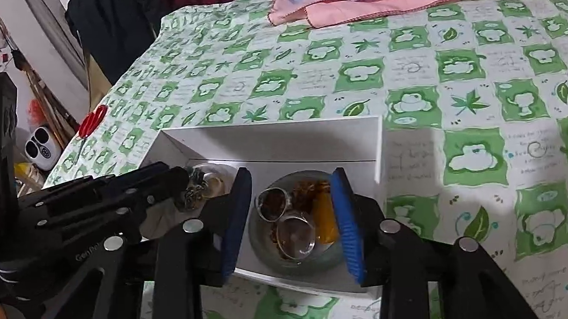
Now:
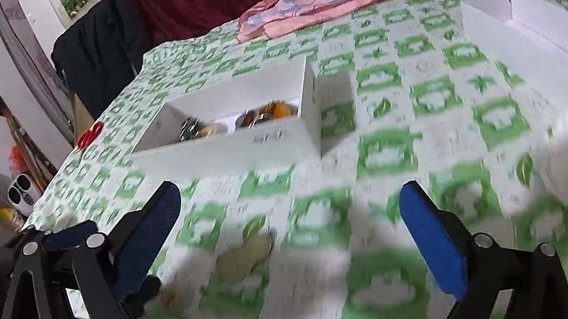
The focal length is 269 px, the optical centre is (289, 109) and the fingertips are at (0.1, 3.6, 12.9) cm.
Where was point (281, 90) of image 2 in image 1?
[329, 151]
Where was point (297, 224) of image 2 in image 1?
out of view
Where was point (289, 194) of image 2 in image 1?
out of view
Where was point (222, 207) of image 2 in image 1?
out of view
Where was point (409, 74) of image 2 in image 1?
[517, 161]
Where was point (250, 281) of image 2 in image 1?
out of view
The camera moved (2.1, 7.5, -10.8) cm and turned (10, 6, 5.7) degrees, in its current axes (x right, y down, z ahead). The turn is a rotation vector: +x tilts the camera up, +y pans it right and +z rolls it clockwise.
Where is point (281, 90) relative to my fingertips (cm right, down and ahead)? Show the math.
In image 1: (329, 151)
Lens distortion: small
With the camera's turn undone = (329, 151) rotated by (-10, -6, -5.7) degrees = (308, 197)
Disparity in y = 197 - 90 = 107 px
Pixels from centre = 197 - 109 = 88 px
Depth = (focal length * move down - pixels from centre * move ahead) / disparity = (269 * 7.5 - 88 * (-10.8)) / 107 = (2017.5 - (-950.4)) / 107 = 2967.9 / 107 = 27.7 cm
Right of the camera = (x - centre x) * depth / focal length = (281 - 289) * 27.7 / 269 = -0.8 cm
Down from the camera = (y - centre y) * depth / focal length = (90 - 109) * 27.7 / 269 = -2.0 cm
Offset = (right, down, depth) - fingertips = (-0.8, -2.0, 27.7) - (0.1, 3.6, 12.9) = (-0.9, -5.6, 14.8) cm
Is that point where the fingertips would close? no
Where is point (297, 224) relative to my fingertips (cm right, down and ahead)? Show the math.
In image 1: out of view, so can't triangulate
Depth: about 16.4 cm
Right of the camera: about 0.5 cm
Down from the camera: about 7.5 cm
Offset = (right, down, depth) - fingertips = (0.5, 7.5, 16.4) - (0.1, 3.6, 12.9) = (0.4, 3.9, 3.5) cm
Is that point where the fingertips would close? no
